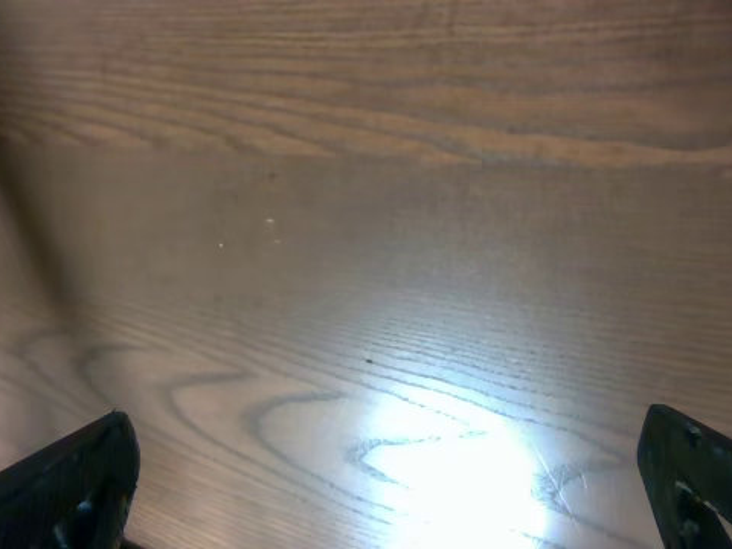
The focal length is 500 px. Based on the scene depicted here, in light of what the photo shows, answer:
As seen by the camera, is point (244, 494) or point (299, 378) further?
point (244, 494)

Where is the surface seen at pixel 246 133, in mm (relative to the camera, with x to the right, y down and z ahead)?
(-95, -113, 398)

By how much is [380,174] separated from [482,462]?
0.214m

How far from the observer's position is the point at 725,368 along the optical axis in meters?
0.279

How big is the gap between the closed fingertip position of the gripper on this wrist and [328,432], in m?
0.308

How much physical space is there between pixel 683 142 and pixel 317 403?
305 millimetres

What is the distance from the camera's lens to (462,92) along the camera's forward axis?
327mm

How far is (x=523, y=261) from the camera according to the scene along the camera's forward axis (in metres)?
0.320

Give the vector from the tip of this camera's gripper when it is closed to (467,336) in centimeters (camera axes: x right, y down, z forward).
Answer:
(6.7, 0.8, 24.3)

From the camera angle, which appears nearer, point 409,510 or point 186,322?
point 409,510

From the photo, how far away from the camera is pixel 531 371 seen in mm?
323

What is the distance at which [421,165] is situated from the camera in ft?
1.123

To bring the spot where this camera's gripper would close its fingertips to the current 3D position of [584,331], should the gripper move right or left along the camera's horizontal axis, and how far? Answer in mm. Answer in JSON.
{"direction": "right", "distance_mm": 136}

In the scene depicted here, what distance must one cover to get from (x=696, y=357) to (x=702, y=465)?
25.3cm

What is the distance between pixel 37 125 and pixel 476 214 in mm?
446

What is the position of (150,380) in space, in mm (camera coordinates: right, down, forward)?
(-198, 98, 460)

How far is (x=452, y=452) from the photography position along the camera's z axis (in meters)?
0.349

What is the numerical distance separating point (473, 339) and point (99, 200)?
1.204 ft

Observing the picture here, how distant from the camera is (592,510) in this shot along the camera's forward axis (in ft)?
1.028

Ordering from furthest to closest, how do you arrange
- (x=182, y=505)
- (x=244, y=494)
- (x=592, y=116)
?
(x=182, y=505)
(x=244, y=494)
(x=592, y=116)

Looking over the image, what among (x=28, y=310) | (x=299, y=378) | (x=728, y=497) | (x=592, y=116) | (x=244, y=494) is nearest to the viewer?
(x=728, y=497)

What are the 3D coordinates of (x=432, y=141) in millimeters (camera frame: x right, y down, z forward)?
(46, -92, 338)

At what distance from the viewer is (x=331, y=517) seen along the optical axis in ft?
1.290

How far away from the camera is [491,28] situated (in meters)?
0.317

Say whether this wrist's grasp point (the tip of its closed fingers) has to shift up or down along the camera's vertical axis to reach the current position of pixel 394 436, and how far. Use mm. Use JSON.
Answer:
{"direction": "down", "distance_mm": 86}

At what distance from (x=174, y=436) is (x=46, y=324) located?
0.190 metres

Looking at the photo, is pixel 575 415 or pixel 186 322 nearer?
pixel 575 415
